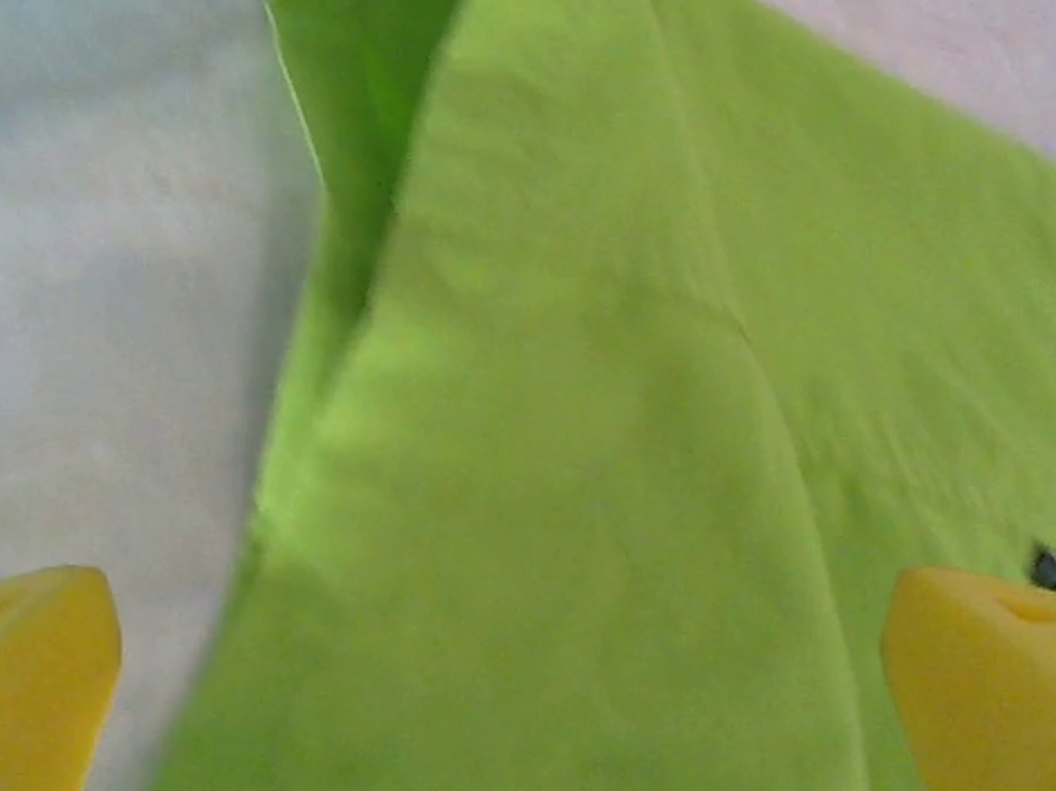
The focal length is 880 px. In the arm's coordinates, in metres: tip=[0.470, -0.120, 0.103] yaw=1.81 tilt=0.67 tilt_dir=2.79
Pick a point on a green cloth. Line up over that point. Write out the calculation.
Green cloth: pixel (698, 334)
Going straight down, the gripper lands at: (329, 504)
Gap right in the picture ≈ 0.050 m
Gap up in the picture ≈ 0.031 m
Picture right, in the arm's axes = (cos(yaw), sin(yaw)) = (cos(1.81), sin(1.81)) = (-0.237, 0.972)
Picture up, in the arm's axes = (-sin(yaw), cos(yaw)) = (-0.972, -0.237)
Move = gap right · picture right + gap up · picture up = 0.050 · (-0.237, 0.972) + 0.031 · (-0.972, -0.237) = (-0.042, 0.041) m
New position = tip + move = (0.470, -0.120) + (-0.042, 0.041) = (0.428, -0.079) m
Length of the move = √((-0.042)² + 0.041²) = 0.059 m
Lined up before moving (within 0.02 m)? 0.059 ≥ 0.02, so no
